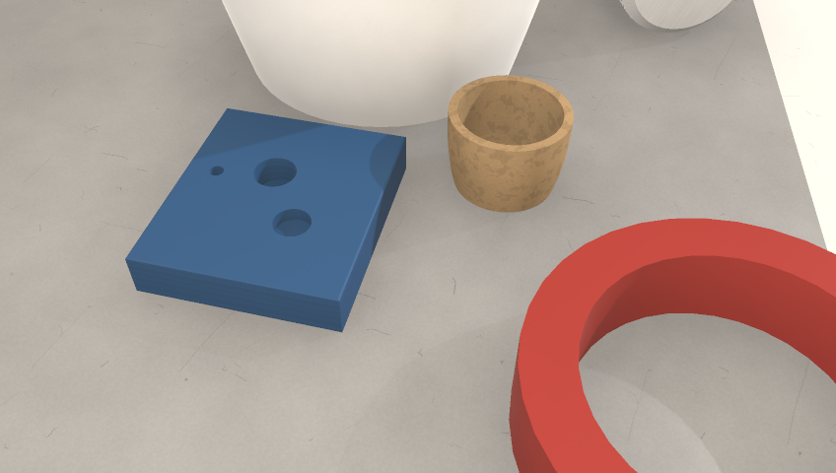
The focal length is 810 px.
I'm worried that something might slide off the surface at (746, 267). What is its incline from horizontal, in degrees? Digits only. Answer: 90
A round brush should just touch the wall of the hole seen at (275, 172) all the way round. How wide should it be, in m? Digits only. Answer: 0.013
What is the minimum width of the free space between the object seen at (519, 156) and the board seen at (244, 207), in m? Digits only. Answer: 0.014
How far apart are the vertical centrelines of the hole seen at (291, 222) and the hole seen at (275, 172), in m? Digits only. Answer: 0.023
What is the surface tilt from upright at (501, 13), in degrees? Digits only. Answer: 12
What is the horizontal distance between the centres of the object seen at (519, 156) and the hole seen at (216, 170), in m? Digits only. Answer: 0.091
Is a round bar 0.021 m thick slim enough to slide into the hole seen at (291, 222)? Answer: no
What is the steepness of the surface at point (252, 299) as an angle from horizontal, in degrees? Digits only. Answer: 90
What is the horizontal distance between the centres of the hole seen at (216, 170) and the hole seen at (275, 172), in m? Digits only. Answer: 0.018
